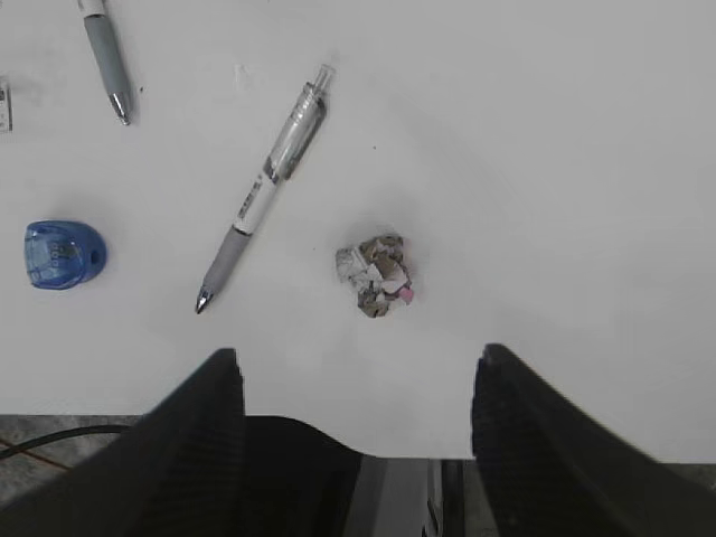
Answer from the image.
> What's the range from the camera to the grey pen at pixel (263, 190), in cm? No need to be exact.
29 cm, roughly.
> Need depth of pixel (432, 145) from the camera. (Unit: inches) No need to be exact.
Roughly 11 in.
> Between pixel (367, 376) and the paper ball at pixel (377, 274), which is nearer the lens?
The paper ball at pixel (377, 274) sits closer.
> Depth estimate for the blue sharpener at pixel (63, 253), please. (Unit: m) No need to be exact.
Approximately 0.30 m.
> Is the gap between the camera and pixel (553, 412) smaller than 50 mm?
no
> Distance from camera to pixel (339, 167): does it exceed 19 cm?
yes
